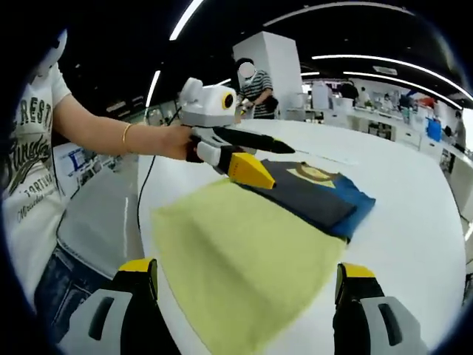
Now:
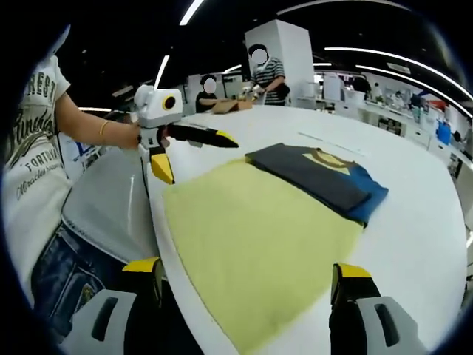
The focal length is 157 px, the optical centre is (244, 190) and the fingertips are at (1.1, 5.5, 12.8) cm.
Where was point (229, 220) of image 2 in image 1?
[211, 242]
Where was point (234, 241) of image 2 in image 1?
[216, 262]
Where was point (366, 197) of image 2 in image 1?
[351, 210]
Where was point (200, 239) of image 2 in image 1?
[185, 260]
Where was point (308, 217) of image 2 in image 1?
[289, 235]
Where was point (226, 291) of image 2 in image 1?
[209, 310]
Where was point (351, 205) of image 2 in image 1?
[334, 220]
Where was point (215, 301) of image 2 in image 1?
[199, 319]
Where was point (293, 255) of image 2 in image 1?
[272, 274]
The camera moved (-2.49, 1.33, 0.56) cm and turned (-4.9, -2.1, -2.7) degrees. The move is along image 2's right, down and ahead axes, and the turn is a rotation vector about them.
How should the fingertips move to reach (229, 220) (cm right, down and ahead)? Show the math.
Match in image 1: (211, 242)
Lens distortion: too large to triangulate
Depth ≈ 25.5 cm
Right of the camera = (x − centre x) × depth ÷ focal length = (229 − 244) × 25.5 ÷ 157 = -2.4 cm
Down from the camera = (y − centre y) × depth ÷ focal length = (220 − 190) × 25.5 ÷ 157 = 4.9 cm
Offset = (right, down, depth) − fingertips = (-2.4, 4.9, 25.5) − (1.1, 5.5, 12.8) = (-3.5, -0.6, 12.7) cm
Is that point where the fingertips would close? no
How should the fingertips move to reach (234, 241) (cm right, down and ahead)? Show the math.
Match in image 1: (216, 262)
Lens distortion: too large to triangulate
Depth ≈ 22.0 cm
Right of the camera ≈ -1.4 cm
Down from the camera ≈ 7.5 cm
Offset = (right, down, depth) − fingertips = (-1.4, 7.5, 22.0) − (1.1, 5.5, 12.8) = (-2.5, 2.0, 9.2) cm
Is that point where the fingertips would close? no
